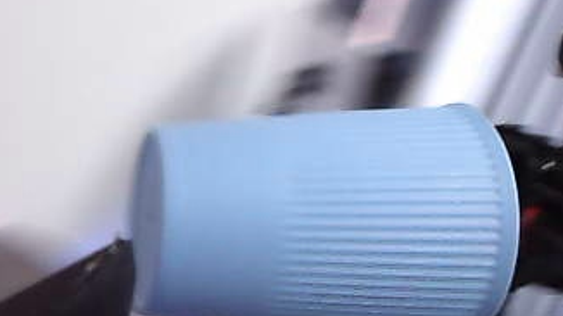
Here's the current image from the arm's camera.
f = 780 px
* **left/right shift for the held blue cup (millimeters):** 21 left
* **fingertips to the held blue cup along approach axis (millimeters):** 97
